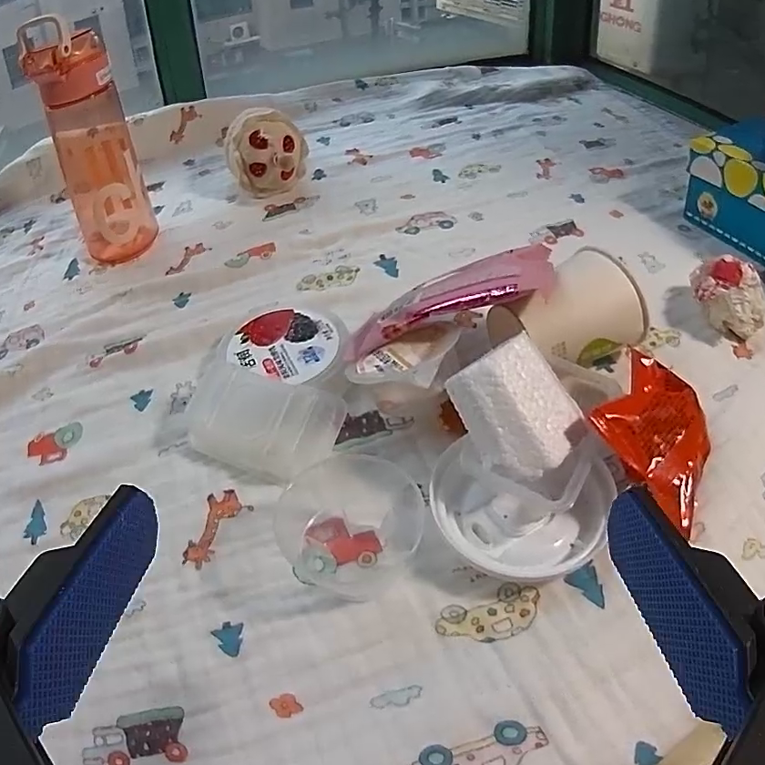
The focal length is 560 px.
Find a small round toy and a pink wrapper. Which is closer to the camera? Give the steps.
Small round toy: at (265, 146), depth ~ 51.0 cm
Pink wrapper: at (503, 277), depth ~ 31.3 cm
Depths: 31.3 < 51.0
Closer to the camera: pink wrapper
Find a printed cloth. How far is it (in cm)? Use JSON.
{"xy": [280, 754], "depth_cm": 18.9}
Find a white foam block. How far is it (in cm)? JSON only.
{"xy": [517, 413], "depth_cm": 25.3}
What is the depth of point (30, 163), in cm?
58.2
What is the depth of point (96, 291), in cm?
45.2
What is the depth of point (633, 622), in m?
0.219
